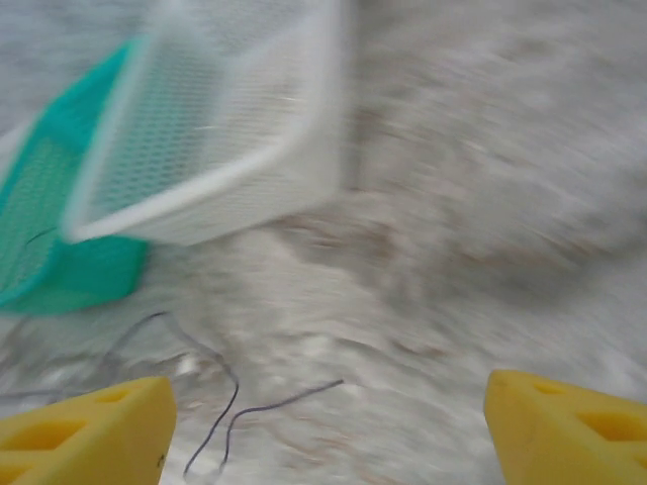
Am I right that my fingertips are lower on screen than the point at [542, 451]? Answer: no
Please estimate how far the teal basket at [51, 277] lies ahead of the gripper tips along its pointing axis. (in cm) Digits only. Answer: 22.5
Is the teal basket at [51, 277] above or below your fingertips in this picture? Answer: above
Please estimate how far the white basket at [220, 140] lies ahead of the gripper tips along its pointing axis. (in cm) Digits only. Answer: 39.7
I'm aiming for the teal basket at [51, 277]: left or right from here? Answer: left
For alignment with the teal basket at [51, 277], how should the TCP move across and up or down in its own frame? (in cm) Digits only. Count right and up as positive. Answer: -23.8, -10.0
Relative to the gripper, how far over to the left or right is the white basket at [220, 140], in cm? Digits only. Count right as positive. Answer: -12.1
